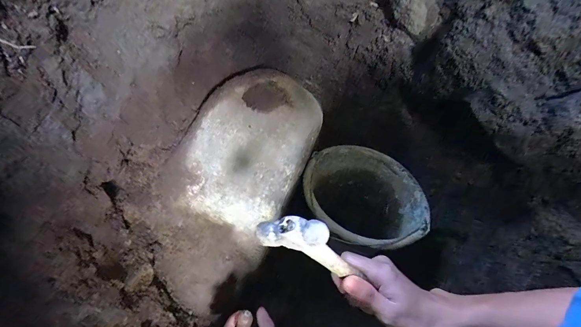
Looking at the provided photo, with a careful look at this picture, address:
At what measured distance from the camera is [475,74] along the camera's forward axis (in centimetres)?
49.0

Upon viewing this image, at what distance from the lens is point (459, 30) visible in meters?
0.490

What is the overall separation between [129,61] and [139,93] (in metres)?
0.048

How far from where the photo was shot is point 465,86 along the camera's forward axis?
0.510 m

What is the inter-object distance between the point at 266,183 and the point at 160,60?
0.873 feet

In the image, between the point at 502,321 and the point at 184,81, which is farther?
the point at 184,81

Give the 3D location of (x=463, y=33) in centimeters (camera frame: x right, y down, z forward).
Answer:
(29.0, -21.8, 48.6)

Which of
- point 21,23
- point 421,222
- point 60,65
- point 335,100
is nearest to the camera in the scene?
point 21,23

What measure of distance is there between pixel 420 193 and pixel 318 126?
0.828ft

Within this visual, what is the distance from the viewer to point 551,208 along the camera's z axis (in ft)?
1.633

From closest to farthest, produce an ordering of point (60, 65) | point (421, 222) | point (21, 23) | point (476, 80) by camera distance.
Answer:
point (21, 23)
point (60, 65)
point (476, 80)
point (421, 222)

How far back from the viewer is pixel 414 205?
594mm

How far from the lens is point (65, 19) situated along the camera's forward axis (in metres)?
0.370

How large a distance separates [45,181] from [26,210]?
1.52 inches

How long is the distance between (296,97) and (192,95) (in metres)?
0.213

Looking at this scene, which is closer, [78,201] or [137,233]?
[78,201]

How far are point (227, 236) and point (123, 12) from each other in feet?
1.269

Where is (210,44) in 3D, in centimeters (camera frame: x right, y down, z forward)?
(-15.8, -23.5, 57.3)

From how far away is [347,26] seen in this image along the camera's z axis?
2.063 feet

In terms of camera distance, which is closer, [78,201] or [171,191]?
[78,201]

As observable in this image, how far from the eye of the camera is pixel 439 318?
12.55 inches

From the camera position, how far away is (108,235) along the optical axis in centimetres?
44.9

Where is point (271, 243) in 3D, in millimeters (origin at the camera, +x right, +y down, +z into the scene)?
(-19, 77, 277)
